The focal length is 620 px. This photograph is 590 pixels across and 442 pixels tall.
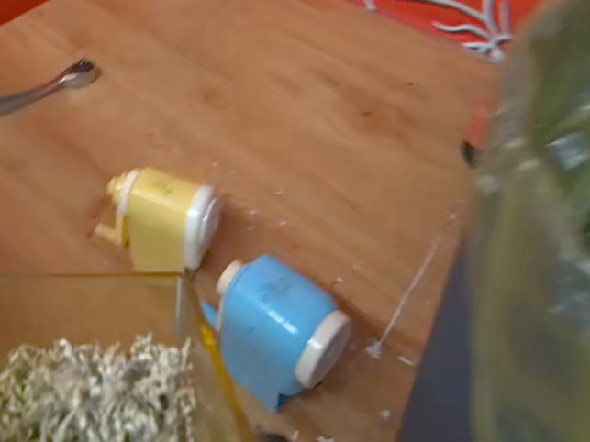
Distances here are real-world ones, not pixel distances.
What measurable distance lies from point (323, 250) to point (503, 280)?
34.7 centimetres

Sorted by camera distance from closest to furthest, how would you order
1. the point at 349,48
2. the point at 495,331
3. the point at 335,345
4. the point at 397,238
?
the point at 495,331
the point at 335,345
the point at 397,238
the point at 349,48

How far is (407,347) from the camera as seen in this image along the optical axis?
1.697 ft

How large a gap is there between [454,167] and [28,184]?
39.9 cm

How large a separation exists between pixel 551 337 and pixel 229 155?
0.446 m

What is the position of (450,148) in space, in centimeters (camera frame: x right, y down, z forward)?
(13.7, -7.0, 65.7)

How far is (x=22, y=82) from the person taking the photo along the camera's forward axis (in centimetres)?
65.0

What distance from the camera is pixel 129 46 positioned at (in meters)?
0.715

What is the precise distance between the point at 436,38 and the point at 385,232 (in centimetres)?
29.6

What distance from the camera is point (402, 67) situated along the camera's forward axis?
2.398ft

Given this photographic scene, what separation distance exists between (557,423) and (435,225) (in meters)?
0.390

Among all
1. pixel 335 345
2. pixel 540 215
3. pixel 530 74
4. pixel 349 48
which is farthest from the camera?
pixel 349 48

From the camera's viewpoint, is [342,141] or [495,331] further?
[342,141]

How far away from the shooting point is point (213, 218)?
47.9 cm

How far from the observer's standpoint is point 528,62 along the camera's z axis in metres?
0.242

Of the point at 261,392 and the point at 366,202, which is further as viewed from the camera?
the point at 366,202

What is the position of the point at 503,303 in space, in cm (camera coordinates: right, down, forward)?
(5.6, 2.0, 21.4)

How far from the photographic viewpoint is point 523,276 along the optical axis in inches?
7.98

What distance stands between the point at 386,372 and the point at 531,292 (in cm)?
31.2

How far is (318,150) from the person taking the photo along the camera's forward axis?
0.635 meters

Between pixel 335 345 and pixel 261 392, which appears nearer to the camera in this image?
pixel 335 345

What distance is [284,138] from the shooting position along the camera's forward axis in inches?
25.18

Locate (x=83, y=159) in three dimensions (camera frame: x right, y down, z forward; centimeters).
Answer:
(-20.9, -5.6, 58.8)
